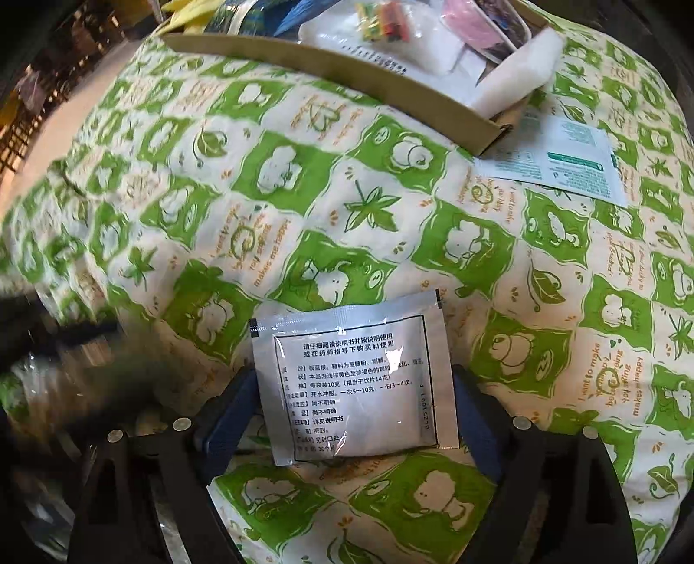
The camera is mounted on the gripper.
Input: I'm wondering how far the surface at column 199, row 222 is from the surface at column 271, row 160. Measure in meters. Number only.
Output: 0.049
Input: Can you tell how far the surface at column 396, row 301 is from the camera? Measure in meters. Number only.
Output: 0.112
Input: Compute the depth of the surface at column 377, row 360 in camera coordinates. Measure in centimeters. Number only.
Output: 10.8
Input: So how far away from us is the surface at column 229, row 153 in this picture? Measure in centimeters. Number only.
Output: 12.1
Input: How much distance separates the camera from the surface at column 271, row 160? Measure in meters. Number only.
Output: 0.122
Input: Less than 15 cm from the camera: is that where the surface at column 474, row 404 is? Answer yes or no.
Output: yes
